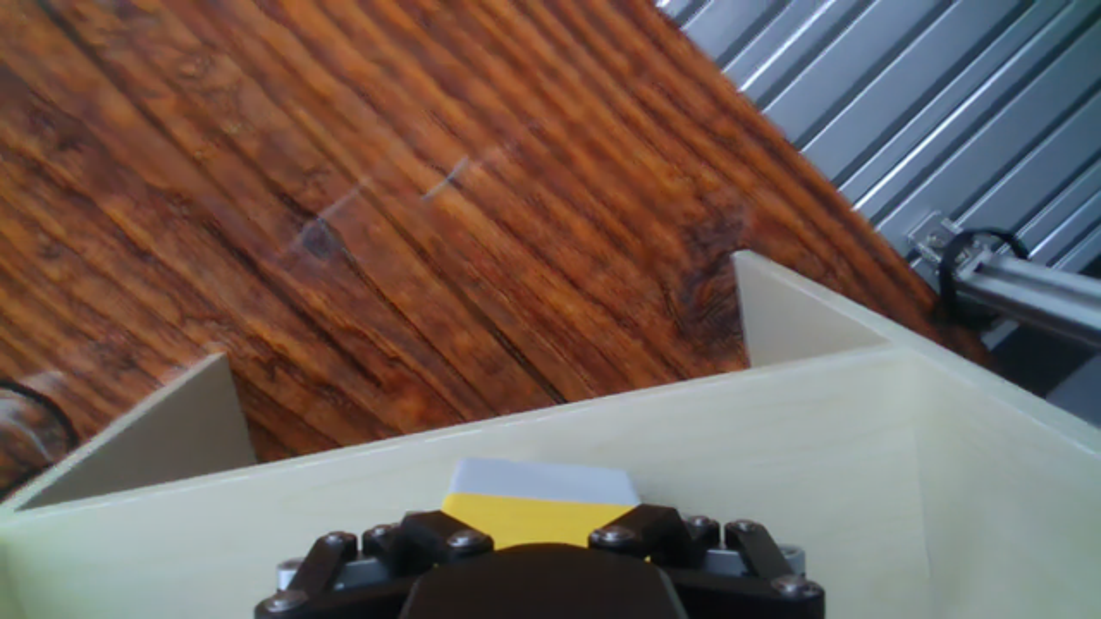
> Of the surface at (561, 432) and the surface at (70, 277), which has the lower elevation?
the surface at (70, 277)
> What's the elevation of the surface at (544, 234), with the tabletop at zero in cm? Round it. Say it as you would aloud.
zero centimetres
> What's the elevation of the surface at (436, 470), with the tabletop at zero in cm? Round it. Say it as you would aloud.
twenty-six centimetres
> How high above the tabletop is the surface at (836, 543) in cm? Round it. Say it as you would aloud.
twenty-six centimetres
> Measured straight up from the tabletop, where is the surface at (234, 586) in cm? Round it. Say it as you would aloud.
twenty-five centimetres
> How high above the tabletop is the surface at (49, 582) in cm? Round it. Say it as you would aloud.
twenty-five centimetres
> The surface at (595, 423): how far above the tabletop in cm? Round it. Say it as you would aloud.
twenty-six centimetres
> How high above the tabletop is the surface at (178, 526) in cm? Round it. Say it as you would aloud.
twenty-five centimetres
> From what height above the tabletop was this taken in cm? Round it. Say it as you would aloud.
fifty-six centimetres
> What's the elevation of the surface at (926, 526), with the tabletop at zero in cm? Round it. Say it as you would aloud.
twenty-six centimetres
